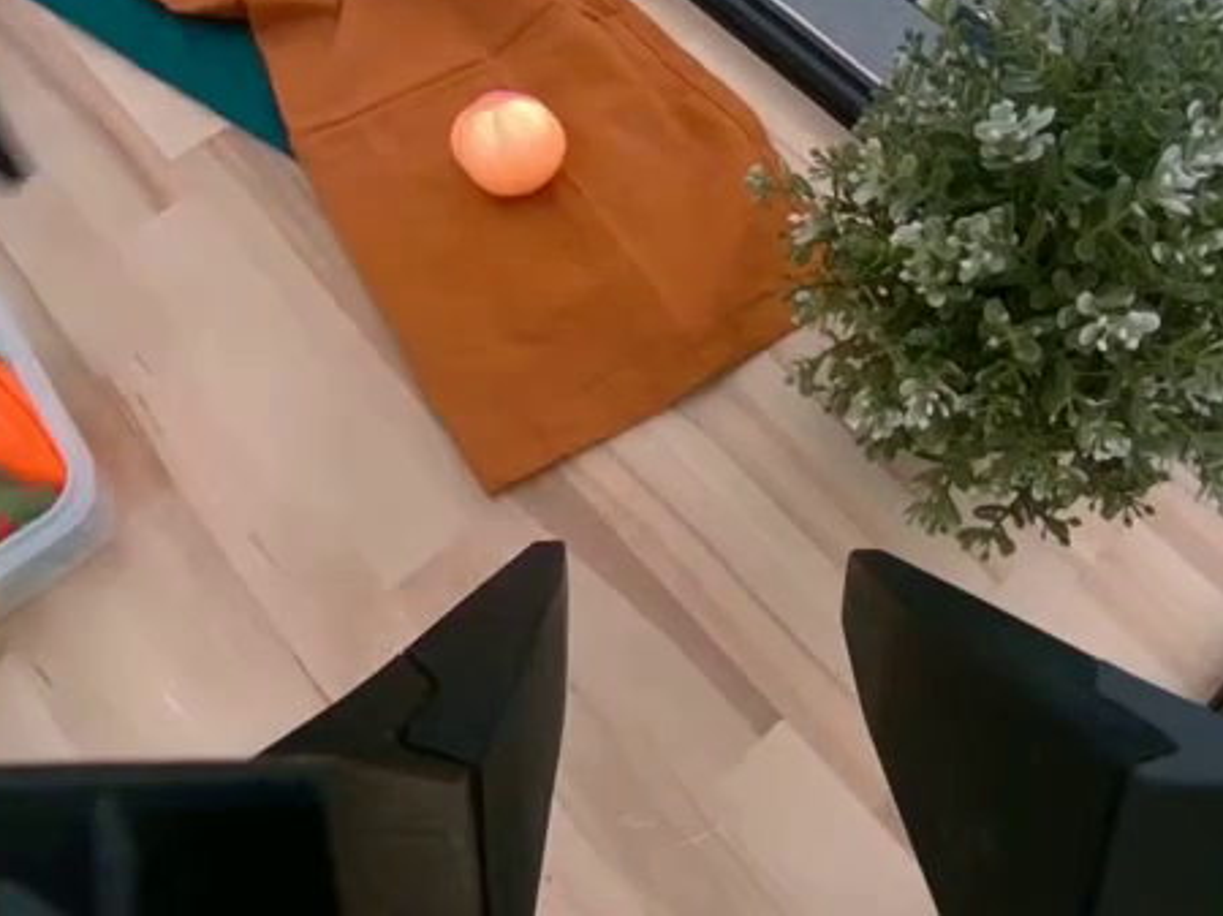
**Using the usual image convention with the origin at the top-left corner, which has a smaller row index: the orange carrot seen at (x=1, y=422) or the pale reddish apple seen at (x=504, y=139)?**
the pale reddish apple

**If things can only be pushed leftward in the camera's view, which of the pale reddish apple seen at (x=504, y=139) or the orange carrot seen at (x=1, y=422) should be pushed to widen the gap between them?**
the orange carrot

